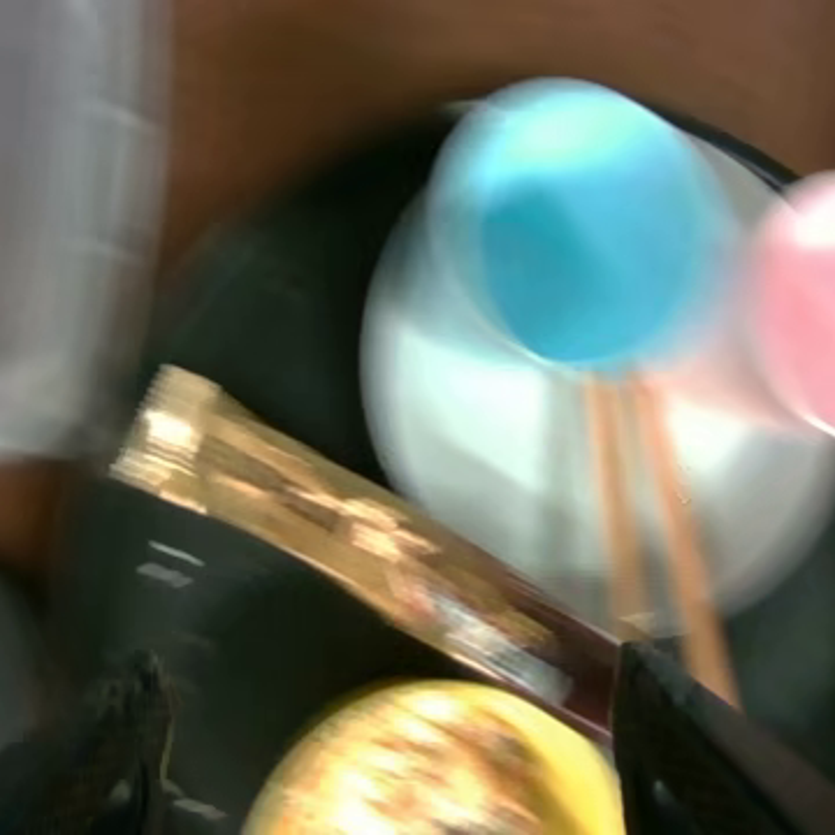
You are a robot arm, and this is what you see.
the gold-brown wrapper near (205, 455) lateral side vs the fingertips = left
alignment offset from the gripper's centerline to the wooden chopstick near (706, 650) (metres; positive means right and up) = (0.115, -0.126)
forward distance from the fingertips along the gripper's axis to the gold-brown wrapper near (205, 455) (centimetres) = 15.6
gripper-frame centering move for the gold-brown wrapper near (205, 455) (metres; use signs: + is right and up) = (-0.065, -0.053)
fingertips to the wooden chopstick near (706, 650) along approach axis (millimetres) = 141
